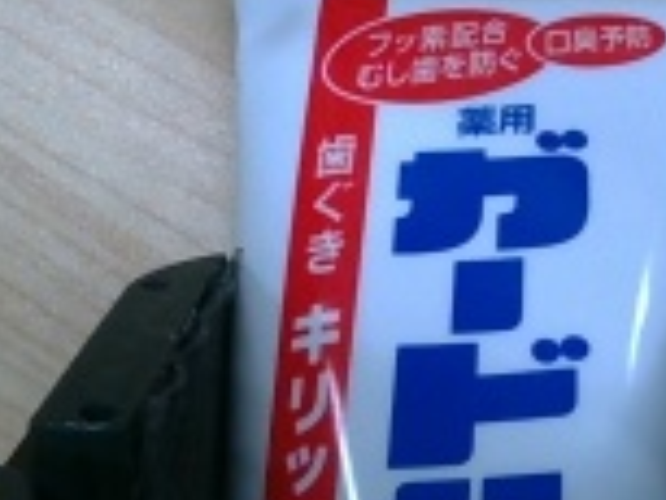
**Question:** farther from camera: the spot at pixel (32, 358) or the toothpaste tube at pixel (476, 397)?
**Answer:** the spot at pixel (32, 358)

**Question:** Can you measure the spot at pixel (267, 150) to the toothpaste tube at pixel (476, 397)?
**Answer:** 3.1 centimetres

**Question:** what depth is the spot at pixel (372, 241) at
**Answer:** 8.6 centimetres

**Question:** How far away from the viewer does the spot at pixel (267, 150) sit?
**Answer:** 9.2 centimetres

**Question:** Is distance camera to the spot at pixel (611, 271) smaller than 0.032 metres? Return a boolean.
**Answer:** false

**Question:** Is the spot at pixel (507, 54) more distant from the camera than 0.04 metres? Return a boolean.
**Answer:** true

